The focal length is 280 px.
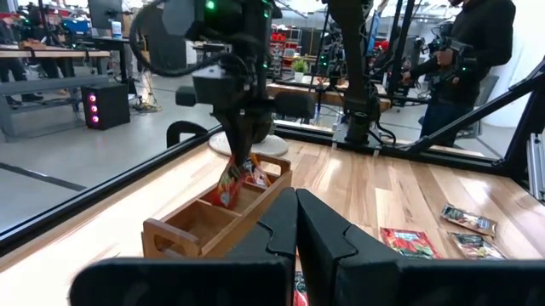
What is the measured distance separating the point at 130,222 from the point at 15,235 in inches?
4.73

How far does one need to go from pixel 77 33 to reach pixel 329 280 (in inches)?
179.23

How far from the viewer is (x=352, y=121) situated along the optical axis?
0.728 m

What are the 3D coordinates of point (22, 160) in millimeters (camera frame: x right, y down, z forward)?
(-2154, 37, 2332)

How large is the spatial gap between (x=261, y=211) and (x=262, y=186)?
5.3cm

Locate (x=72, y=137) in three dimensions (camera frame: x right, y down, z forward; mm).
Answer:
(-2165, -201, 2931)

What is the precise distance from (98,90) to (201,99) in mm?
3476

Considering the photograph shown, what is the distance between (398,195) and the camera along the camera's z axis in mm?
499

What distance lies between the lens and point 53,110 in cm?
364.6

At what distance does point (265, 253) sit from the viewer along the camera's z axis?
59 mm

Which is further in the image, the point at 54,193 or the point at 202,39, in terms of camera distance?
the point at 54,193

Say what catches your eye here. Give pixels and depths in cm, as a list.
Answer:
- wooden tray (214, 223): 35.8 cm

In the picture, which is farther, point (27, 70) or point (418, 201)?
point (27, 70)

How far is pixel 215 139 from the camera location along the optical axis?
70.5cm

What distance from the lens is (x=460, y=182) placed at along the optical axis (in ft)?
1.938

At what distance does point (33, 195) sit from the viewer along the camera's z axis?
73.28 inches

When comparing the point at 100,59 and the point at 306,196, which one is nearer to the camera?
the point at 306,196

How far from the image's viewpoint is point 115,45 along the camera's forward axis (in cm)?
379.1
